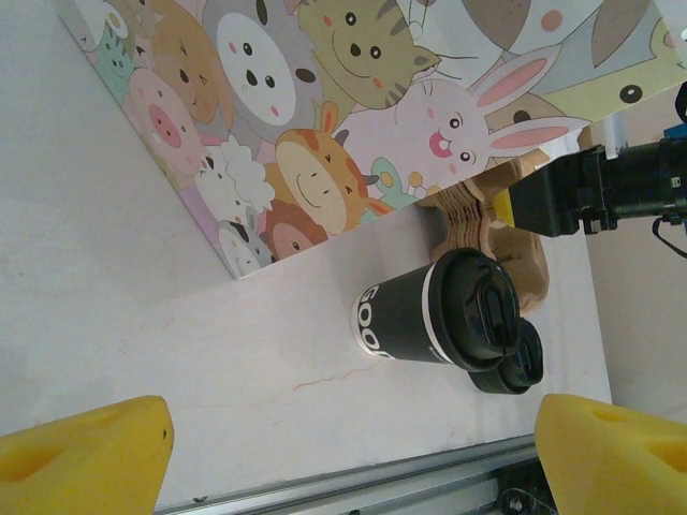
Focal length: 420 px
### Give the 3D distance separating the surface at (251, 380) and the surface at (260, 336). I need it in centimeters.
3.2 cm

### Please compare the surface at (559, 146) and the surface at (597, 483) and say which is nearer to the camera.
the surface at (597, 483)

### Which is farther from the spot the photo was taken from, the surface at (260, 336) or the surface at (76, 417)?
the surface at (260, 336)

